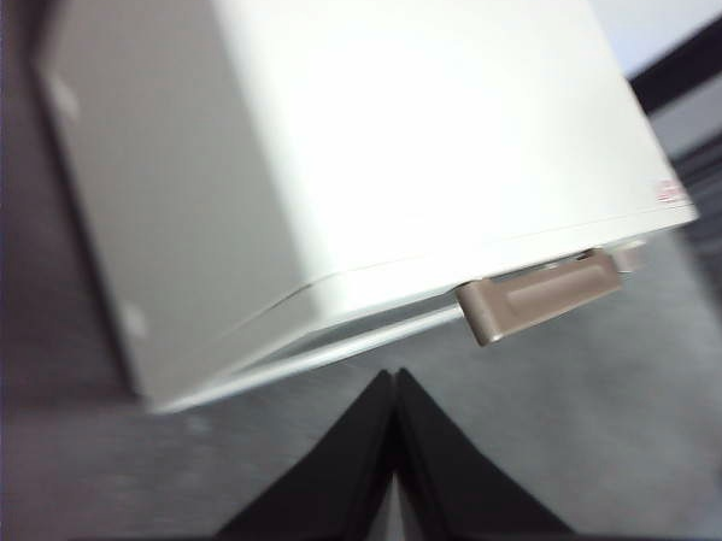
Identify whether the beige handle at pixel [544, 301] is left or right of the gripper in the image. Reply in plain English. Going by the photo, right.
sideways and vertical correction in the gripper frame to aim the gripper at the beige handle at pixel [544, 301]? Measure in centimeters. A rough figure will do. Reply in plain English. Move the gripper 7 centimetres right and 4 centimetres down.
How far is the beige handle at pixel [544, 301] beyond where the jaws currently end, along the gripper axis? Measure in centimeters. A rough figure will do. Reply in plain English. 13 centimetres in the pointing direction.
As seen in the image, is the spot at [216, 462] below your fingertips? Yes.
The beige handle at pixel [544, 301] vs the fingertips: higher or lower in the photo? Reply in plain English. In the photo, the beige handle at pixel [544, 301] appears higher than the fingertips.
